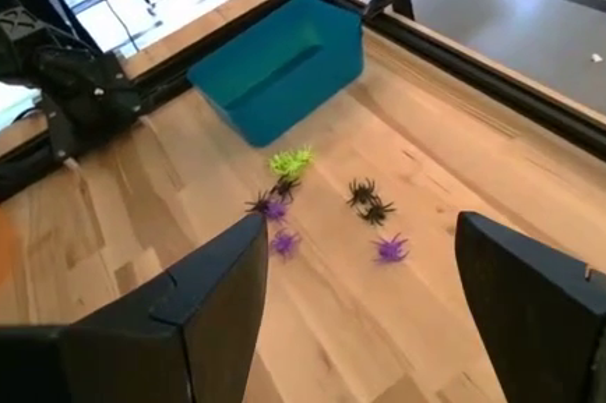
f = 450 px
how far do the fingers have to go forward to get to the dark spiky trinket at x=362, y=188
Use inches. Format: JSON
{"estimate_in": 11.6}
